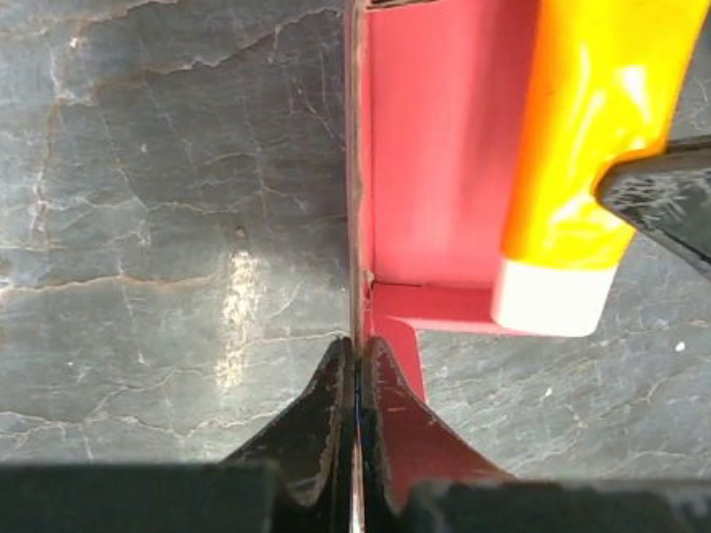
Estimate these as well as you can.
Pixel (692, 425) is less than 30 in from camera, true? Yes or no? yes
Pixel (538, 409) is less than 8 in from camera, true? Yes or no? no
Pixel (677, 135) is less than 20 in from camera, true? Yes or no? yes
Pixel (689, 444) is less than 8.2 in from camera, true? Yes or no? no
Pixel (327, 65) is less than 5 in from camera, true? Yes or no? no
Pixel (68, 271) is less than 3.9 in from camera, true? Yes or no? no
